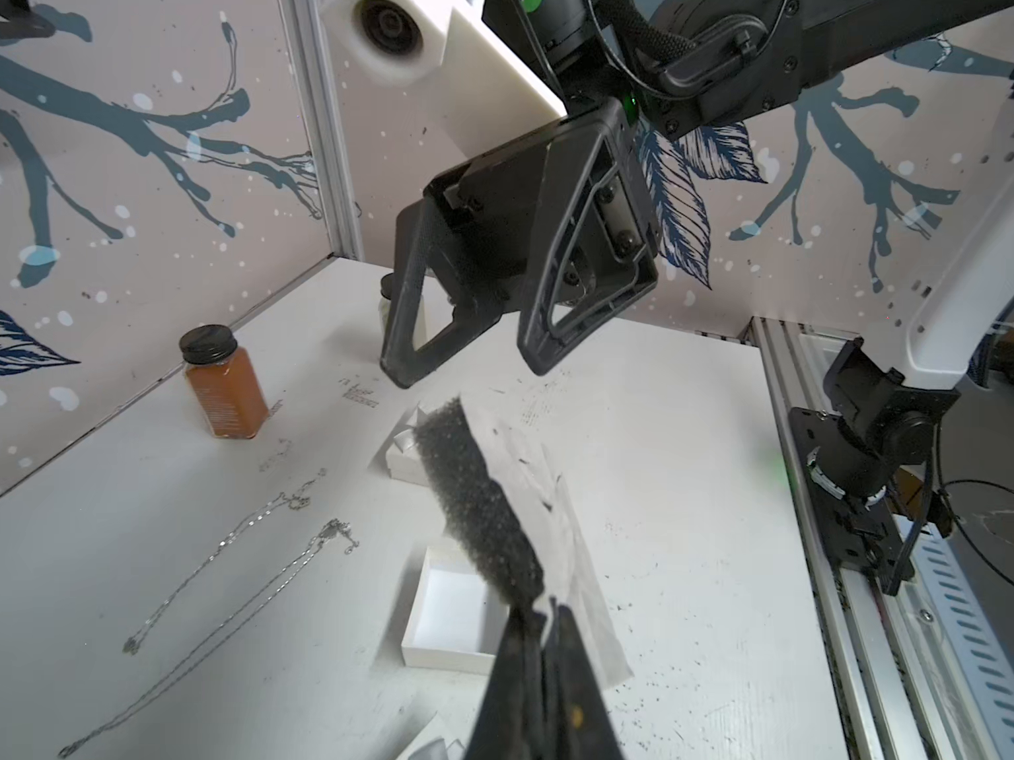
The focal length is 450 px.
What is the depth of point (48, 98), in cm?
40.9
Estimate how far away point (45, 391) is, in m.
0.440
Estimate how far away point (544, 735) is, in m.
0.063
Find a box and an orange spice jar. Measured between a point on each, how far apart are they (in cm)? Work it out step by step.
Box: at (458, 615), depth: about 34.8 cm
Orange spice jar: at (220, 370), depth: about 41.0 cm
Difference in the image plane: about 29.1 cm
Depth difference = 41.0 - 34.8 = 6.2 cm
Total distance = sqrt(difference in the image plane^2 + depth difference^2) = sqrt(29.1^2 + 6.2^2) = 29.8 cm
